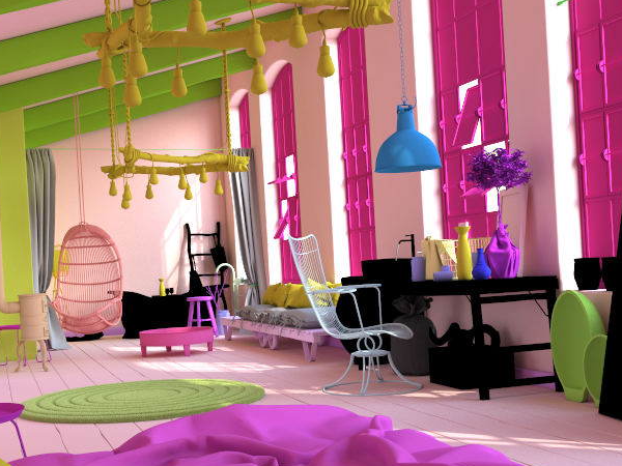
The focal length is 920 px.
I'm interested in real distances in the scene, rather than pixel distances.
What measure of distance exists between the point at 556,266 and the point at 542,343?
56 centimetres

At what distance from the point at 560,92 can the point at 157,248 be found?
30.6 feet

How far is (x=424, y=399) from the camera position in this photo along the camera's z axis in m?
6.46

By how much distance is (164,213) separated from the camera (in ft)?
49.0

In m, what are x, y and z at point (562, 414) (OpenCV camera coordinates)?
(1.51, 1.10, 5.61)

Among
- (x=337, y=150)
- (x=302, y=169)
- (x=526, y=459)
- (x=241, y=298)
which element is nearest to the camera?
(x=526, y=459)

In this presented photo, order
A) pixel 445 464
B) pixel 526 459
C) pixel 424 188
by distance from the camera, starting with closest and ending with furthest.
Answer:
1. pixel 445 464
2. pixel 526 459
3. pixel 424 188

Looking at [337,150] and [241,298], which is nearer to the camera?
[337,150]

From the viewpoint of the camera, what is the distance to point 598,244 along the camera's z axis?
21.4 feet

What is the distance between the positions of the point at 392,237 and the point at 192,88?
22.6ft

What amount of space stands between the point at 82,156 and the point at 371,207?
621cm

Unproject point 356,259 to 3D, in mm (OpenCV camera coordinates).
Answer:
(515, 307, 10647)

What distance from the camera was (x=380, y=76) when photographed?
928 cm

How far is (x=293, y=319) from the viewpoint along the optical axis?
9.75m

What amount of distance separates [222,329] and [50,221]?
2918mm

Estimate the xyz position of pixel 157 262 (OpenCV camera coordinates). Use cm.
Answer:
(-251, 48, 1485)

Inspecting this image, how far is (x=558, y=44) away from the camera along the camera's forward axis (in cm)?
667

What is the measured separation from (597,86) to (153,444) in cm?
456

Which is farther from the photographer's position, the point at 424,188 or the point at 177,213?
the point at 177,213

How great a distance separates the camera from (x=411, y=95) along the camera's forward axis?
341 inches

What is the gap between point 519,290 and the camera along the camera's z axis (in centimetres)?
644

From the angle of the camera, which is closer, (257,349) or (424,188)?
(424,188)

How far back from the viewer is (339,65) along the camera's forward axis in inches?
426
